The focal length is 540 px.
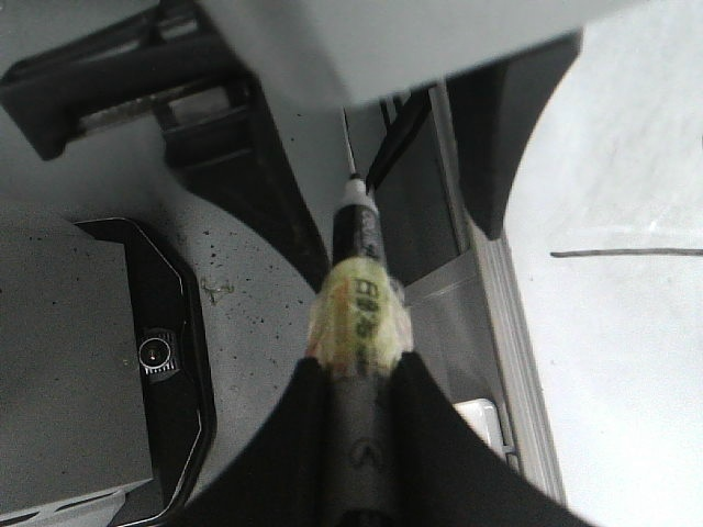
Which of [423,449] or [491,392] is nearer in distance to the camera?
[423,449]

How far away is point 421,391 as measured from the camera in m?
0.095

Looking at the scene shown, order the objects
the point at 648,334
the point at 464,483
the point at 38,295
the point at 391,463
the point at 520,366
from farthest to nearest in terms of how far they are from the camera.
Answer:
1. the point at 38,295
2. the point at 520,366
3. the point at 648,334
4. the point at 391,463
5. the point at 464,483

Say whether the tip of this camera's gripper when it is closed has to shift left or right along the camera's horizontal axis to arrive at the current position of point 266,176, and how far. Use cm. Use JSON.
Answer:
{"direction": "left", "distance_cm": 2.2}

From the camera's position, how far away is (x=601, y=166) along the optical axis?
258 millimetres

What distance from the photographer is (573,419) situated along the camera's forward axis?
262 millimetres

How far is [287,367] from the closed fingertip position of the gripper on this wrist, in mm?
971

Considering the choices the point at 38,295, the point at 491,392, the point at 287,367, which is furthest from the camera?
the point at 287,367

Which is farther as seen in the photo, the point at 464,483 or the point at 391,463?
the point at 391,463

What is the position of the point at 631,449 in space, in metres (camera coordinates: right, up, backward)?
(0.124, -0.089, -0.245)

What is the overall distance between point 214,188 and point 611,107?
209 millimetres

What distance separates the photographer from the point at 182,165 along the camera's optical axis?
12.0cm

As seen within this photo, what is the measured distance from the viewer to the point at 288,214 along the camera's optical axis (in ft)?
0.458

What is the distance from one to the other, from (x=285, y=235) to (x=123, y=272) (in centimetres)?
78.2

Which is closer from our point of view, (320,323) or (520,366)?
(320,323)

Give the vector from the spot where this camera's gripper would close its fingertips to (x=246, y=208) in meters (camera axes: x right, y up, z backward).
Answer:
(-0.028, 0.043, -0.017)

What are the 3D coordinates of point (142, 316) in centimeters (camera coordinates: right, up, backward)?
(-35.0, -10.6, -88.5)

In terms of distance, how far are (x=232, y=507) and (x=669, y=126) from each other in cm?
24.9

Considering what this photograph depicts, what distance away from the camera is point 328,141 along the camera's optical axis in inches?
47.20

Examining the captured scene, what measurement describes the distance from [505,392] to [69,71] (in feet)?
0.798

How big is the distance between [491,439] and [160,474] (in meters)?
0.644

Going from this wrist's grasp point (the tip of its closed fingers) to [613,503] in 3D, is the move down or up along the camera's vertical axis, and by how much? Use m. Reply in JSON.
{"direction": "down", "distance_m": 0.083}

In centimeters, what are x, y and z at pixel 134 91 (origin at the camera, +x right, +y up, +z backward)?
(-4.9, 3.5, -11.9)

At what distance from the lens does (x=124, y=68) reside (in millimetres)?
115

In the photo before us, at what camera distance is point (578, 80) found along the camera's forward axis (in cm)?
26.7

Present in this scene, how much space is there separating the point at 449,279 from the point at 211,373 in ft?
2.335

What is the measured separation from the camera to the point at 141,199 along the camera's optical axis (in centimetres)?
109.7
